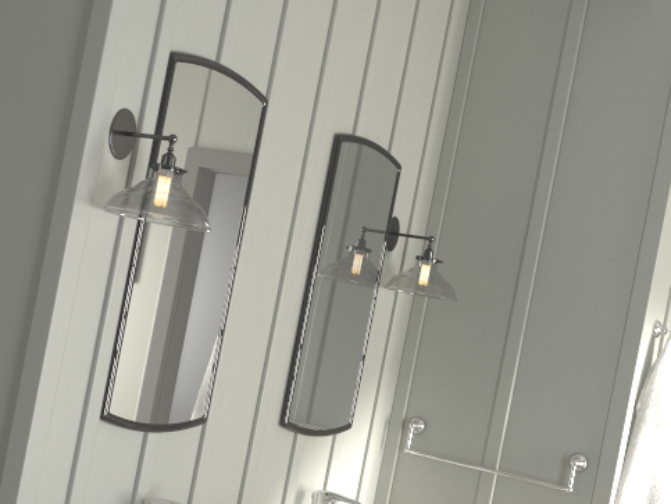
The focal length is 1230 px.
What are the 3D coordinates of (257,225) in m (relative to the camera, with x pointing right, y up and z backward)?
(-0.20, 0.07, -3.17)

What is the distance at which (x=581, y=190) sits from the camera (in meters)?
3.88

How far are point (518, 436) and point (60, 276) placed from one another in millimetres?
1839

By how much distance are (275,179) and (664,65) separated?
136 centimetres

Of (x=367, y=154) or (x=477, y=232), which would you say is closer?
(x=367, y=154)

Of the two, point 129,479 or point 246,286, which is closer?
point 129,479

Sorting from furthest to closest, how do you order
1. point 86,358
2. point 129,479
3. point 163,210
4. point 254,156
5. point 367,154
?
1. point 367,154
2. point 254,156
3. point 129,479
4. point 86,358
5. point 163,210

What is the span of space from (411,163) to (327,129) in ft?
1.87

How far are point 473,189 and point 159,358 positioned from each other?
1.55m

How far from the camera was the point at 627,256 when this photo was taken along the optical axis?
3788 millimetres

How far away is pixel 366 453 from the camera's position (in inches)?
154

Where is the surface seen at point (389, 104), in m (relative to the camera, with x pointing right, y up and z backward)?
(0.16, 0.44, -3.73)

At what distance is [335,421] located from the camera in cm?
367

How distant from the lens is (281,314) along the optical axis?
3.32m

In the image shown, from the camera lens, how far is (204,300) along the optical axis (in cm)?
298

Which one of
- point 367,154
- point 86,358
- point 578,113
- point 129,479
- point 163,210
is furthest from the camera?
point 578,113

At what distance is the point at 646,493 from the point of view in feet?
12.3

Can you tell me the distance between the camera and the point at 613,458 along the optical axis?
146 inches

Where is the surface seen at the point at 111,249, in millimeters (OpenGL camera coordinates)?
(-488, 6, -2667)

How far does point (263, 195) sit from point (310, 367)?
58 cm

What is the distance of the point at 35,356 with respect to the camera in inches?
99.1

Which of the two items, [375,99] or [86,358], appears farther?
[375,99]

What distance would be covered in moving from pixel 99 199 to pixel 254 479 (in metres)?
1.06
